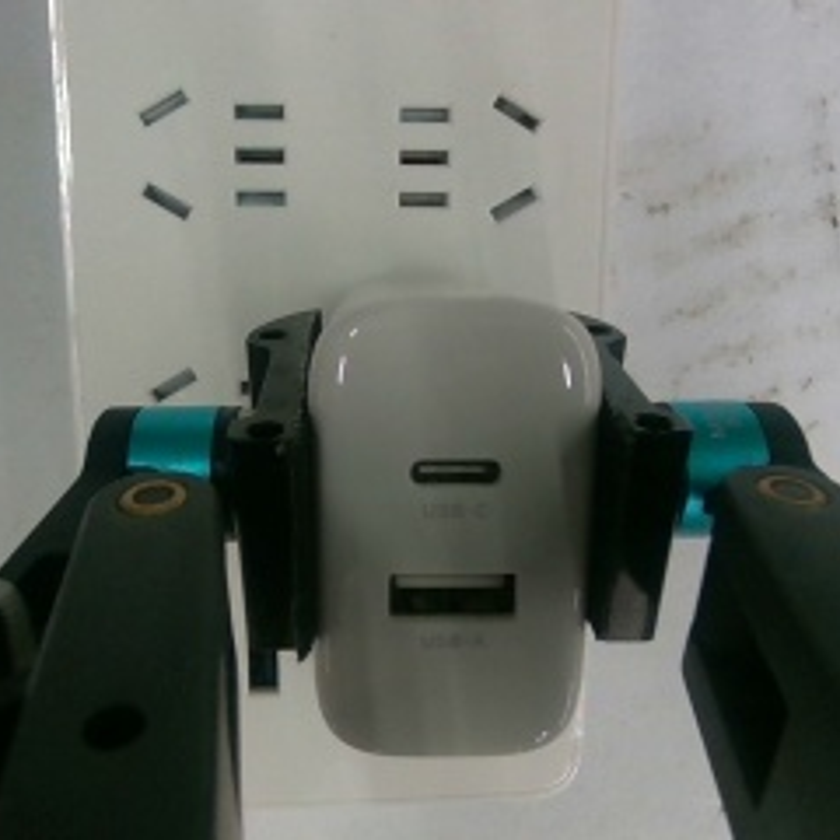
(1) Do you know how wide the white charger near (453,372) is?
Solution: Looks like 1.2 in.
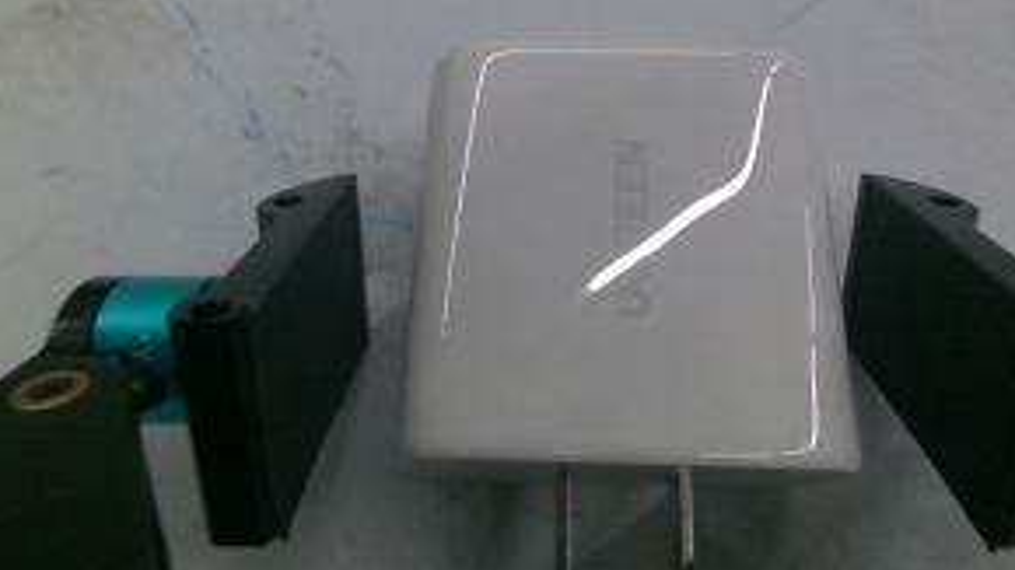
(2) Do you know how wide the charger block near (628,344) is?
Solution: Looks like 1.7 in.
